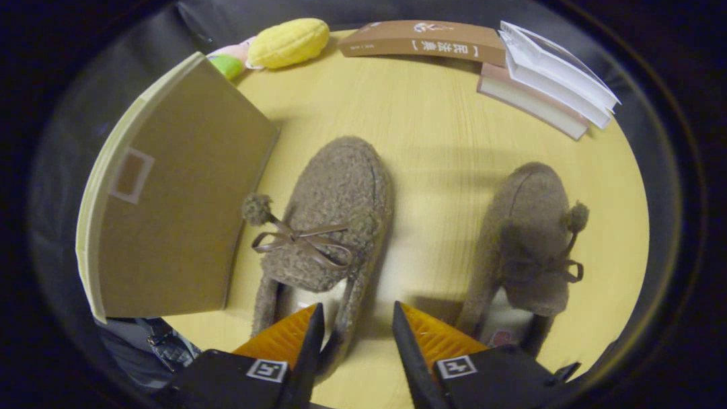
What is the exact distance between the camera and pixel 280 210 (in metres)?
0.225

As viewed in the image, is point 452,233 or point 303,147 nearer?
point 452,233

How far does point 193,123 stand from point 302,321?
0.200 metres

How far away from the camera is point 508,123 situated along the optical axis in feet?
0.732

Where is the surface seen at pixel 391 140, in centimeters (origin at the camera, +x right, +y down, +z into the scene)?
(3.1, -8.1, 23.2)

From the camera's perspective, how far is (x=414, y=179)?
0.694 ft

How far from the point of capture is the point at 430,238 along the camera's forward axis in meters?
0.190

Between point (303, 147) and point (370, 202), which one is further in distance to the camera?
point (303, 147)

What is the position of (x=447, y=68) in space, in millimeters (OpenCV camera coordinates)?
(135, -258, 273)

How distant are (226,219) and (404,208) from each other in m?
0.187

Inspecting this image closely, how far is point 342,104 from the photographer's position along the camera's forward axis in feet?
0.871

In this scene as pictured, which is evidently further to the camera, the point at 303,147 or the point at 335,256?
the point at 303,147

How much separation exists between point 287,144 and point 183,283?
21.7cm

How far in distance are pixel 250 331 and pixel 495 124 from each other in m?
0.404

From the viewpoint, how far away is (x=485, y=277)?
0.117 metres

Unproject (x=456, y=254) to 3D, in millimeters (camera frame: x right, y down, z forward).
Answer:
(84, 50, 181)

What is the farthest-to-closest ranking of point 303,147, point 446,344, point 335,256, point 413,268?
point 303,147 → point 413,268 → point 335,256 → point 446,344

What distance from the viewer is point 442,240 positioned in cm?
18.8

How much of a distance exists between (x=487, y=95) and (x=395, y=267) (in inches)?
11.45

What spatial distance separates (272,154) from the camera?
10.05 inches

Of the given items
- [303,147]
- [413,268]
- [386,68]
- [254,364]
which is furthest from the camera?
[386,68]

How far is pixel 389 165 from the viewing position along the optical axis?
22.1 cm

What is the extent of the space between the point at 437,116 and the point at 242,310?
1.124 ft
